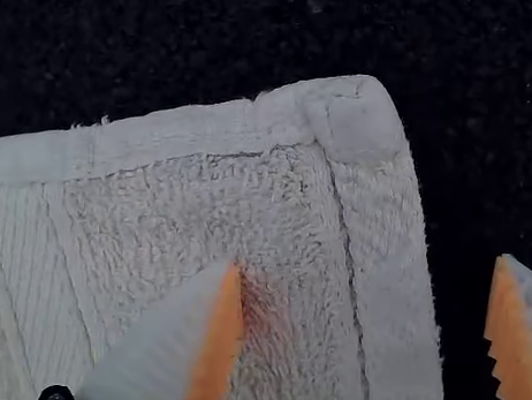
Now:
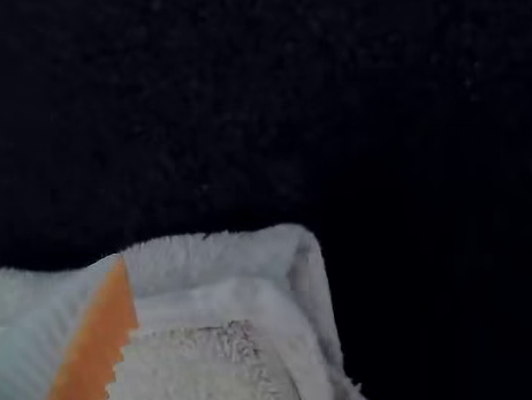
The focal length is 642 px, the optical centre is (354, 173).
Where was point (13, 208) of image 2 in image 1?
out of view
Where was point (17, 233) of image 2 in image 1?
out of view
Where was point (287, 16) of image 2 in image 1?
out of view
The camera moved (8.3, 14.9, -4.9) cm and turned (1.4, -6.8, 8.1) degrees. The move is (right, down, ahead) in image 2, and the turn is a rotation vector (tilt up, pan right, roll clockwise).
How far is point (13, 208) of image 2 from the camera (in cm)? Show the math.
Same point in image 1: out of view, so can't triangulate
Depth ≈ 18.6 cm
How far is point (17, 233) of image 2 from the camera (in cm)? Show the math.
Same point in image 1: out of view, so can't triangulate
Depth ≈ 18.7 cm
